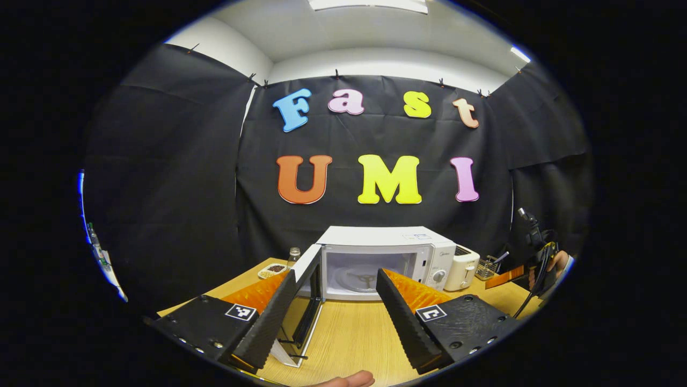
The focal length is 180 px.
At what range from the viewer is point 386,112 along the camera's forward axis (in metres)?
0.865

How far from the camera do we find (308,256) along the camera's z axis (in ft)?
1.186

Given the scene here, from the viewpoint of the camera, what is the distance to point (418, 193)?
0.816 metres

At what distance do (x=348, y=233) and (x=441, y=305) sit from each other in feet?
1.628

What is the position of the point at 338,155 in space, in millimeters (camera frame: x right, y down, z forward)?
(-16, -236, 874)

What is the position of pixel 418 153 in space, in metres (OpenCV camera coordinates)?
(0.416, -0.254, 0.839)

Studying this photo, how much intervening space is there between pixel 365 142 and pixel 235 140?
2.392 ft

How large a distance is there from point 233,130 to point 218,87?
360 millimetres

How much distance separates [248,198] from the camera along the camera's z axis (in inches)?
32.40

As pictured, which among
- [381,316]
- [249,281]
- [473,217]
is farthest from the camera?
[473,217]

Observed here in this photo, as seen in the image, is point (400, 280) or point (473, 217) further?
point (473, 217)

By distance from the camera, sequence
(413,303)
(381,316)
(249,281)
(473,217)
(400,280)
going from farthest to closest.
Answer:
1. (473,217)
2. (249,281)
3. (381,316)
4. (400,280)
5. (413,303)

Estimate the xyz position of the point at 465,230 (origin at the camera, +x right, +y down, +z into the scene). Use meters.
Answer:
(0.682, 0.221, 0.746)

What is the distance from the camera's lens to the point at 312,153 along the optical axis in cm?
87.7

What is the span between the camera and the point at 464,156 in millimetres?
777

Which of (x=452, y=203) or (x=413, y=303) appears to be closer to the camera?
(x=413, y=303)

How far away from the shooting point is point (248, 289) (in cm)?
9.1

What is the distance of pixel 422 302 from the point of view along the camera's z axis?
0.265 ft

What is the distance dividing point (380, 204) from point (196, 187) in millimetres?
917

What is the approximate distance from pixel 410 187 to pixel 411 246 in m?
0.492

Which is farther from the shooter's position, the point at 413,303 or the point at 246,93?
the point at 246,93

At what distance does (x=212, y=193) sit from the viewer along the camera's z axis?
0.678m

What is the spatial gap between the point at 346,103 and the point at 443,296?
1061 millimetres
